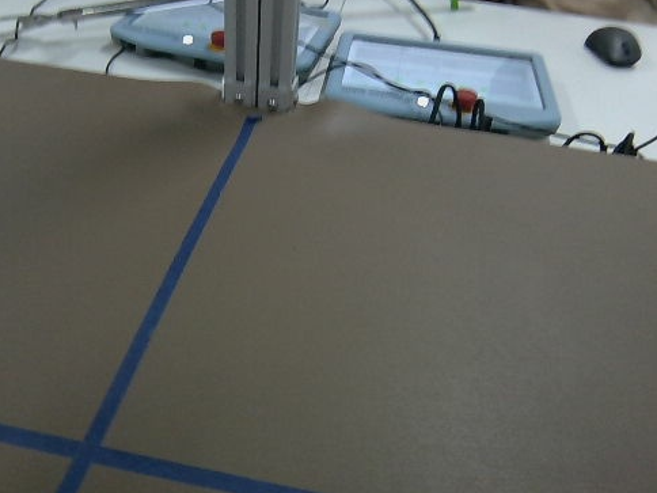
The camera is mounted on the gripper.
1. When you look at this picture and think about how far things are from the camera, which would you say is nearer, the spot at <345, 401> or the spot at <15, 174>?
The spot at <345, 401>.
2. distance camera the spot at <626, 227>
0.512 m.
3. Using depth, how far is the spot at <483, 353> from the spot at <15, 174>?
0.377 m.
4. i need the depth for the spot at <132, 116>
0.570 m.
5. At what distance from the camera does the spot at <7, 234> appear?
0.434 m.
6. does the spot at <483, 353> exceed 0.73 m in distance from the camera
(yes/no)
No.
